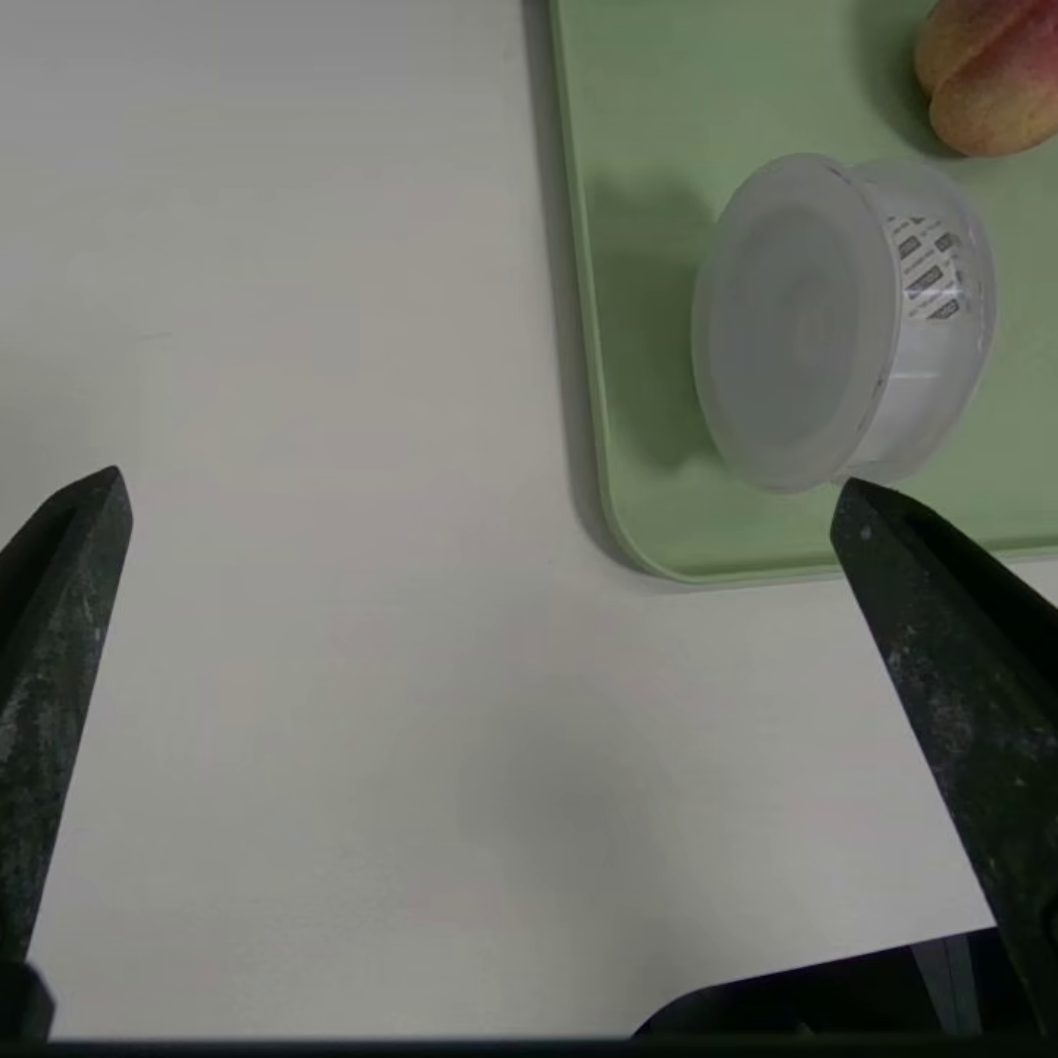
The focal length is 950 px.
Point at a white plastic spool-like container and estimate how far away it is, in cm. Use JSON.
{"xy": [848, 303], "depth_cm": 27.2}
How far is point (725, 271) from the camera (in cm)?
32.7
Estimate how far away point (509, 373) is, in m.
0.34
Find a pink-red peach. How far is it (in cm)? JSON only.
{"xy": [1024, 60], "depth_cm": 34.0}
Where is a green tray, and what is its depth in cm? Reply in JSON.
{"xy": [710, 85], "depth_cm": 37.1}
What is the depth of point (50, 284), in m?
0.30
